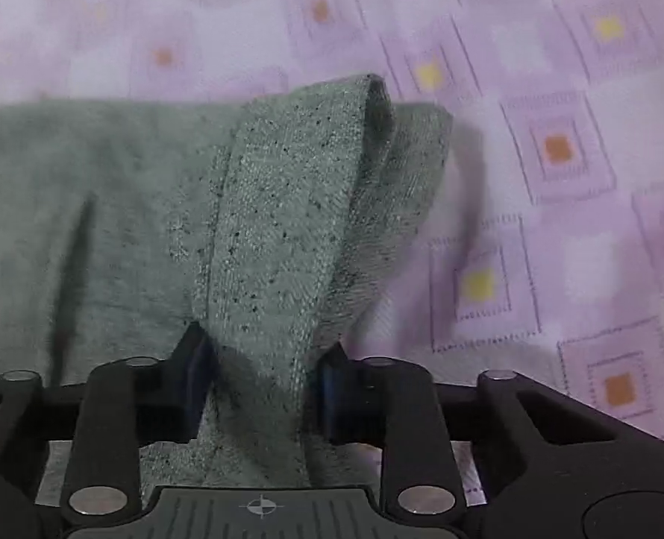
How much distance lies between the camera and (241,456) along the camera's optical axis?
5.38 inches

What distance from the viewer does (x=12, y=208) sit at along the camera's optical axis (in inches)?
8.42

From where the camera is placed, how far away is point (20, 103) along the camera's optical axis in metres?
0.260

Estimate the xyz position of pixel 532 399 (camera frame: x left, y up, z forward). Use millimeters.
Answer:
(-34, -22, 88)

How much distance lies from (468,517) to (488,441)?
0.026 metres

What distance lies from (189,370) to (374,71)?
0.488ft

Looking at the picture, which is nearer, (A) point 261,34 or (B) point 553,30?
(B) point 553,30

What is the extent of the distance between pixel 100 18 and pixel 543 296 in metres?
0.257

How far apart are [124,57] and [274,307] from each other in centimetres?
18.1

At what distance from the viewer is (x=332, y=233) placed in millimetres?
136

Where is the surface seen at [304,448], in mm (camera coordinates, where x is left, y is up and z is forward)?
(6, -44, 131)

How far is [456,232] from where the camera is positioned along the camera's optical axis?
0.599 feet

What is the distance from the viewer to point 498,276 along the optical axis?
17.5cm

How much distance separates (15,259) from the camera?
0.195m

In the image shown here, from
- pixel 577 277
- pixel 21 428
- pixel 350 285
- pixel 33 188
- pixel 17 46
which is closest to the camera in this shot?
pixel 21 428

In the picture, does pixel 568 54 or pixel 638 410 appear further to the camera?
pixel 568 54

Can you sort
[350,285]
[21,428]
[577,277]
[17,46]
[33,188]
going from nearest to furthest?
[21,428] → [350,285] → [577,277] → [33,188] → [17,46]

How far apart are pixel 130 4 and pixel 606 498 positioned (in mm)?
296

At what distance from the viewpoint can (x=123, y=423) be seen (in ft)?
0.244

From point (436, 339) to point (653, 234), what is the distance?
82 mm

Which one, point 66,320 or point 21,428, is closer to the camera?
point 21,428

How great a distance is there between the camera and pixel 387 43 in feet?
0.687

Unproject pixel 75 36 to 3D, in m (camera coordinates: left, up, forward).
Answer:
(0.139, 0.127, 0.264)
